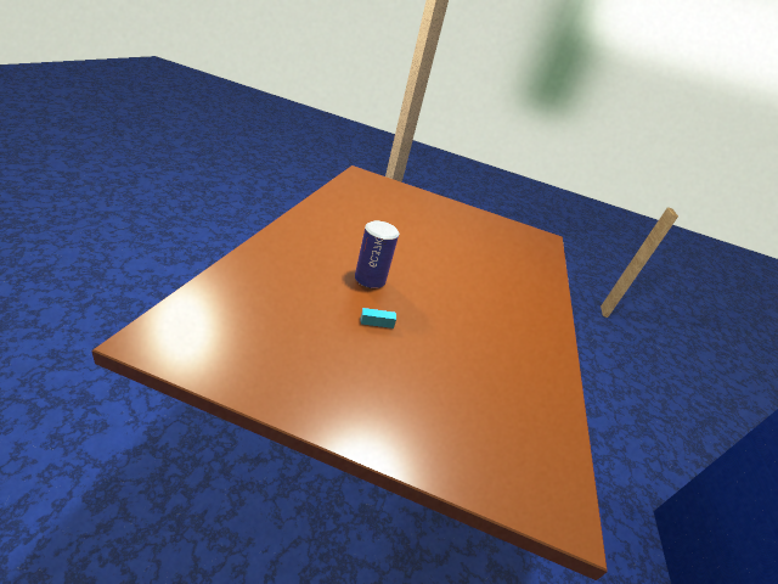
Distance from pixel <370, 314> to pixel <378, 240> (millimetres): 140 millimetres
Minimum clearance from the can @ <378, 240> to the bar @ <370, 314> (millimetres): 89 millimetres
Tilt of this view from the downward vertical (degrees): 55 degrees
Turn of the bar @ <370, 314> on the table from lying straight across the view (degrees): 4 degrees
